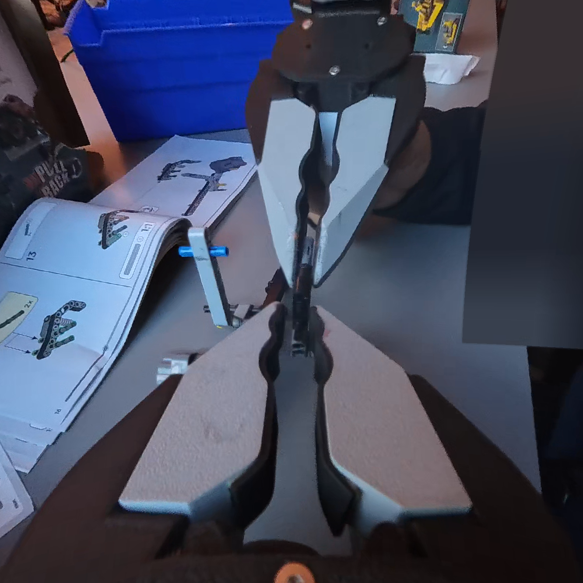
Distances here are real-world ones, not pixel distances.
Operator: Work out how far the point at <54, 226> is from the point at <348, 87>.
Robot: about 22.4 centimetres
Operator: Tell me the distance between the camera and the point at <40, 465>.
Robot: about 16.9 centimetres
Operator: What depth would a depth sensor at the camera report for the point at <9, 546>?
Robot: about 14.2 centimetres
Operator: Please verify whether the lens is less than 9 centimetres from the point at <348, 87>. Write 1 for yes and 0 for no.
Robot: 0
